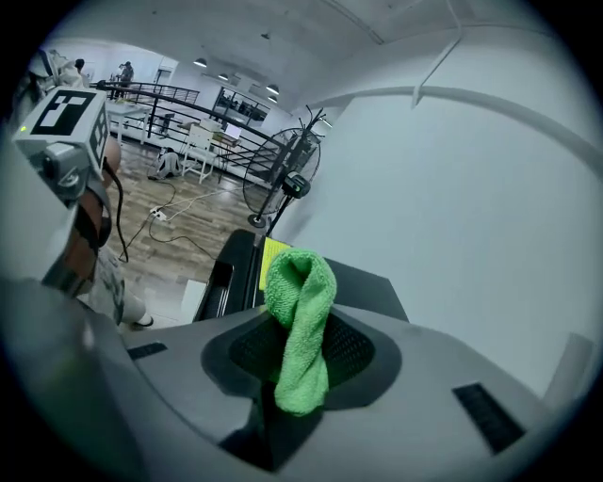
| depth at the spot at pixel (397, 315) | 26 cm |
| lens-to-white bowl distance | not in this picture |
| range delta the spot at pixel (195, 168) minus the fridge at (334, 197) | not in this picture |
